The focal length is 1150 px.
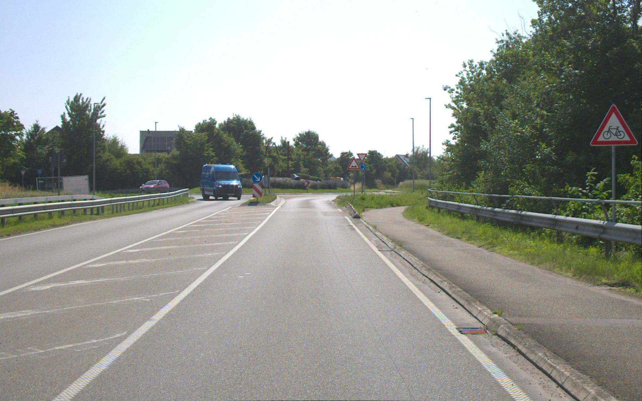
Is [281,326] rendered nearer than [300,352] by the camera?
No

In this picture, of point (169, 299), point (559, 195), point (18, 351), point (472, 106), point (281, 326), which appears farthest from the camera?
point (472, 106)

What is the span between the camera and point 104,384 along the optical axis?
860 centimetres

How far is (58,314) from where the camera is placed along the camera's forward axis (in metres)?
13.0

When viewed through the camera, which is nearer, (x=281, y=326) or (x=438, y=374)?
(x=438, y=374)

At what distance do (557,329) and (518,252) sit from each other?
40.0 ft

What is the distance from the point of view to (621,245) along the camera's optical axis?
22.5 metres

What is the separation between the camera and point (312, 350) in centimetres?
1046

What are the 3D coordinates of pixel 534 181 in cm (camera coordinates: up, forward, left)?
(41, 3098, -582)

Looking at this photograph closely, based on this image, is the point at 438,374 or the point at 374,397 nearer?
the point at 374,397

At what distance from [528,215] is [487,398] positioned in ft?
65.8

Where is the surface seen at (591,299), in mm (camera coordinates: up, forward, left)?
(-1283, 14307, -3397)

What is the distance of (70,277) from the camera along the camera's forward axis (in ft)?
58.5

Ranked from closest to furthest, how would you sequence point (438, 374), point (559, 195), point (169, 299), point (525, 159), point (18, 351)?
1. point (438, 374)
2. point (18, 351)
3. point (169, 299)
4. point (559, 195)
5. point (525, 159)

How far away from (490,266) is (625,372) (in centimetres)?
1111

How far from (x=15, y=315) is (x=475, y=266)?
9200 millimetres

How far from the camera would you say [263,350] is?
1056cm

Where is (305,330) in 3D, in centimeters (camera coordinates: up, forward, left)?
(-139, 1188, 14)

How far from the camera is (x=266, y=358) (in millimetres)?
9889

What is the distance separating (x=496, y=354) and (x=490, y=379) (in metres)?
1.35

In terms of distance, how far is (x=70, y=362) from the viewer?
31.5ft

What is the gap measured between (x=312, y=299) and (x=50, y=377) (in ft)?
20.9

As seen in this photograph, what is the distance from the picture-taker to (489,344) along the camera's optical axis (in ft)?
35.9
